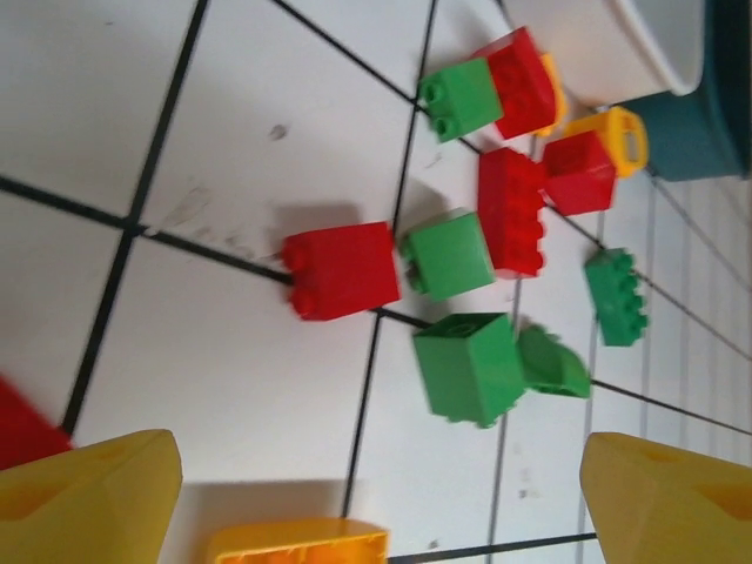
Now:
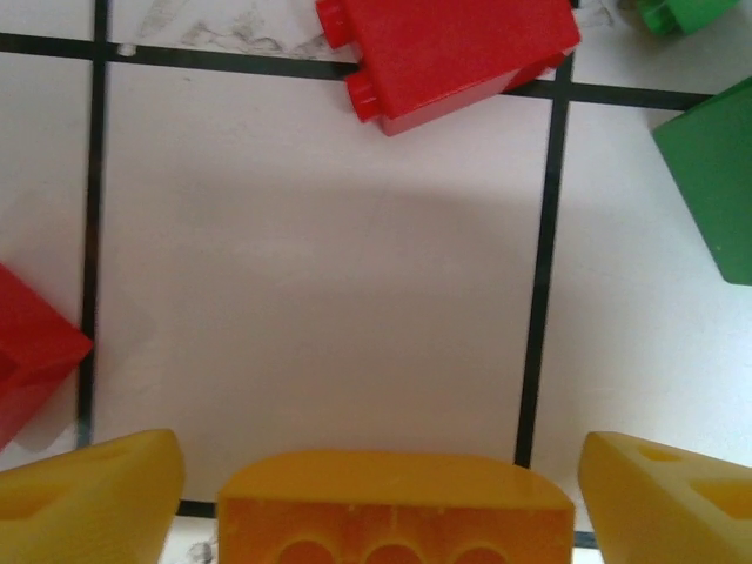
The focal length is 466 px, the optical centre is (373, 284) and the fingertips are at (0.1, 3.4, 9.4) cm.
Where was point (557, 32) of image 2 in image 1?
[393, 293]
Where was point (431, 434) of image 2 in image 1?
[300, 504]
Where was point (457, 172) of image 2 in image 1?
[332, 345]
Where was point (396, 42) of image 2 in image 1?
[332, 283]
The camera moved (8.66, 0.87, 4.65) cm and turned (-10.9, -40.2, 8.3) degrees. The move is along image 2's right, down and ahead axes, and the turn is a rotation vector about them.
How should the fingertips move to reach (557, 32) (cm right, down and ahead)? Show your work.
Match in image 1: (393, 293)
Lens distortion: small
Corrected for the turn = (393, 293) rotated by (10.9, 40.2, -8.3) degrees = (800, 151)
Disparity in x = 800 - 557 = 243 px
Pixels from centre = 800 - 373 = 427 px
Depth = (focal length * move right - pixels from centre * move ahead) / disparity = (466 * 8.66 - 427 * 4.65) / 243 = (4035.56 - 1985.55) / 243 = 2050.01 / 243 = 8.4 cm
Right of the camera = (x - centre x) * depth / focal length = (557 - 373) * 8.4 / 466 = 3.3 cm
Down from the camera = (y - centre y) * depth / focal length = (32 - 284) * 8.4 / 466 = -4.5 cm
Offset = (right, down, depth) - fingertips = (3.3, -4.5, 8.4) - (0.1, 3.4, 9.4) = (3.2, -7.9, -1.0) cm
If I closed now, would that point be between the fingertips? no
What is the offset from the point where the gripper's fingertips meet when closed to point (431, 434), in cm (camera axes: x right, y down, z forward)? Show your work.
Match in image 1: (300, 504)
Lens distortion: small
Corrected for the turn = (300, 504) rotated by (10.9, 40.2, -8.3) degrees = (681, 411)
Disparity in x = 681 - 431 = 250 px
Pixels from centre = 681 - 373 = 308 px
Depth = (focal length * move right - pixels from centre * move ahead) / disparity = (466 * 8.66 - 308 * 4.65) / 250 = (4035.56 - 1432.2) / 250 = 2603.36 / 250 = 10.4 cm
Right of the camera = (x - centre x) * depth / focal length = (431 - 373) * 10.4 / 466 = 1.3 cm
Down from the camera = (y - centre y) * depth / focal length = (434 - 284) * 10.4 / 466 = 3.3 cm
Offset = (right, down, depth) - fingertips = (1.3, 3.3, 10.4) - (0.1, 3.4, 9.4) = (1.2, -0.1, 1.0) cm
If I closed now, would that point be between the fingertips? maybe
